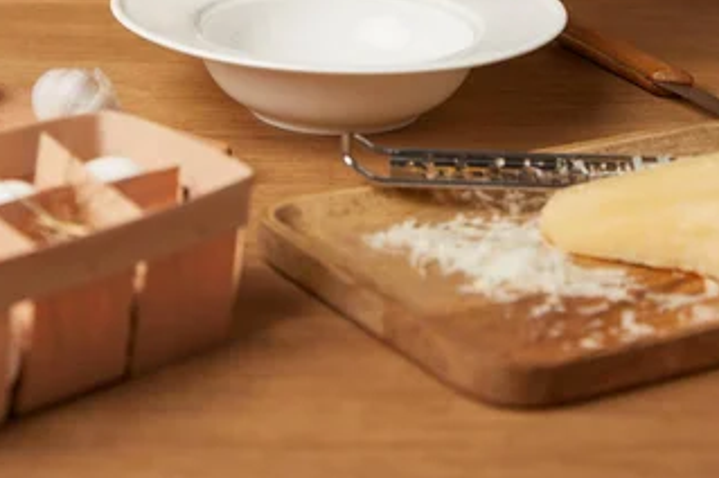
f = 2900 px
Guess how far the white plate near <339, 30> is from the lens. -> I'd say 178 cm.
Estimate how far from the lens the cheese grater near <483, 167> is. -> The camera is 157 cm from the cheese grater near <483, 167>.
